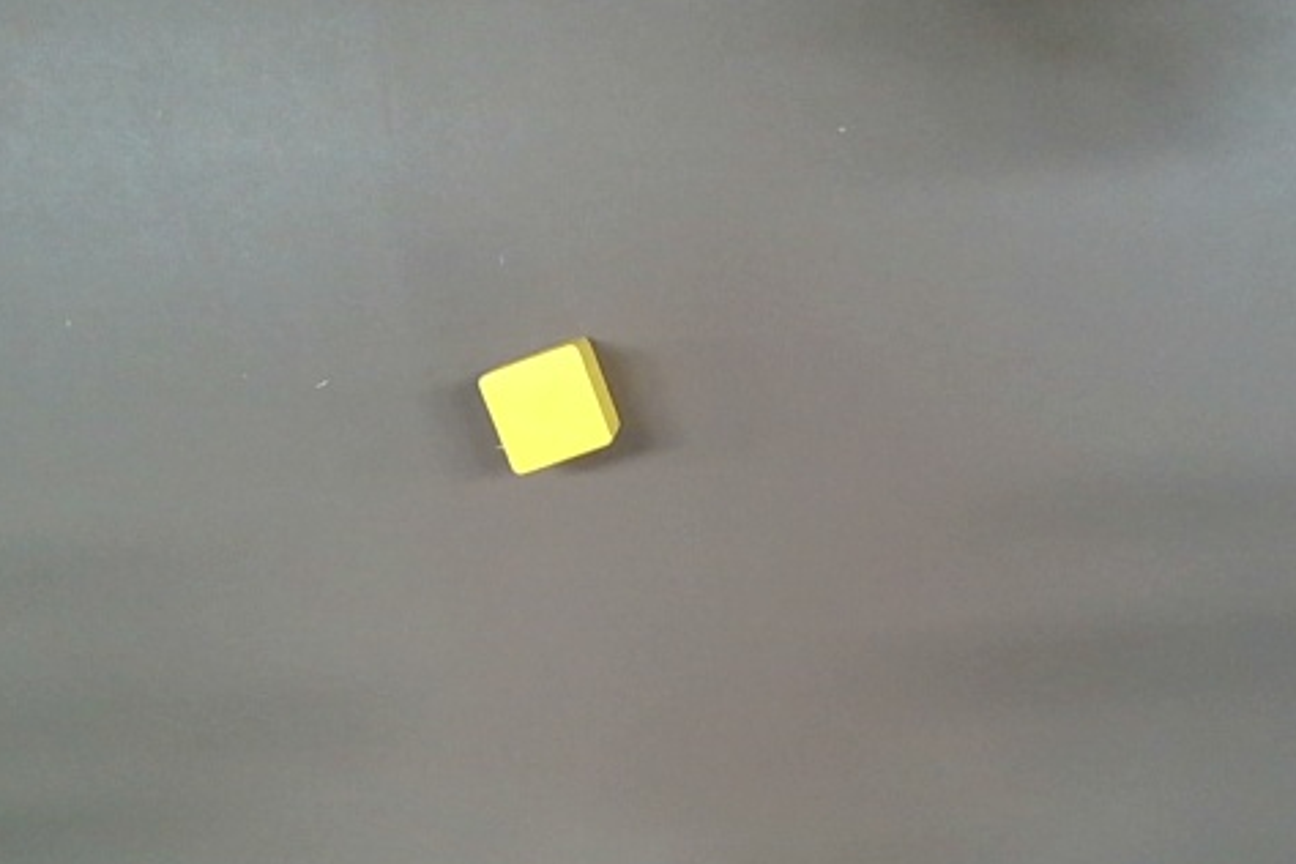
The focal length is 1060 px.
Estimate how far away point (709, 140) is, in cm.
50.1
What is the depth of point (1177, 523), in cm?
54.4
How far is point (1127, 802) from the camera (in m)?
0.587
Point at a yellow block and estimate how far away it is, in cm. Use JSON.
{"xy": [550, 406], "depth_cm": 49.0}
